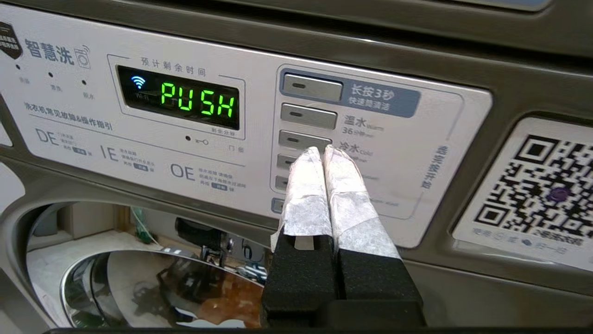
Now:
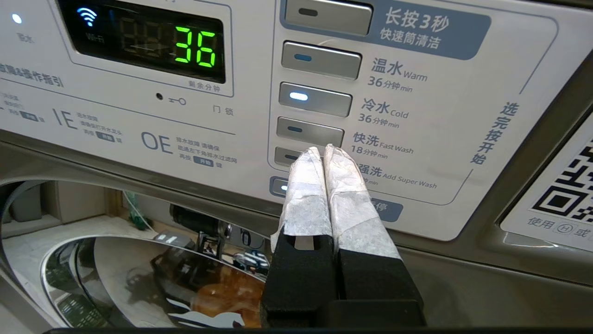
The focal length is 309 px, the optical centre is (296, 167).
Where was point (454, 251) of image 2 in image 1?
[419, 256]
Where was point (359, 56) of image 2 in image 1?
[335, 114]
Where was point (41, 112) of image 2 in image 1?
[90, 148]
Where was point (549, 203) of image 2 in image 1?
[485, 217]
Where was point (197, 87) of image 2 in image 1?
[217, 132]
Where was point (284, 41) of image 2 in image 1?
[282, 103]
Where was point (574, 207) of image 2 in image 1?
[503, 219]
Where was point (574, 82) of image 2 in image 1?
[481, 133]
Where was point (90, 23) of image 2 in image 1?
[139, 86]
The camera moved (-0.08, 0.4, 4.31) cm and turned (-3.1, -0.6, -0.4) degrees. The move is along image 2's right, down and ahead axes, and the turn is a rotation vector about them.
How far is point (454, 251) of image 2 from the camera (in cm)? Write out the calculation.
Match in image 1: (419, 256)
Lens distortion: small
Corrected for the turn = (419, 256) rotated by (3.1, 0.6, 0.4) degrees = (420, 239)
Parallax in x = 420 − 454 = -34 px
Pixels from centre = 420 − 296 = 124 px
Depth = (focal length × move right − pixels from centre × move ahead) / parallax = (309 × (-0.08) − 124 × 4.31) / (-34) = (-24.72 − 534.44) / (-34) = -559.16 / (-34) = 16.4 cm
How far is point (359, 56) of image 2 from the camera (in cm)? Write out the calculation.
Match in image 1: (335, 114)
Lens distortion: small
Corrected for the turn = (335, 114) rotated by (3.1, 0.6, 0.4) degrees = (339, 97)
Parallax in y = 97 − 56 = 41 px
Pixels from centre = 97 − 167 = -70 px
Depth = (focal length × move down − pixels from centre × move ahead) / parallax = (309 × 0.4 − (-70) × 4.31) / 41 = (123.6 − (-301.7)) / 41 = 425.3 / 41 = 10.4 cm
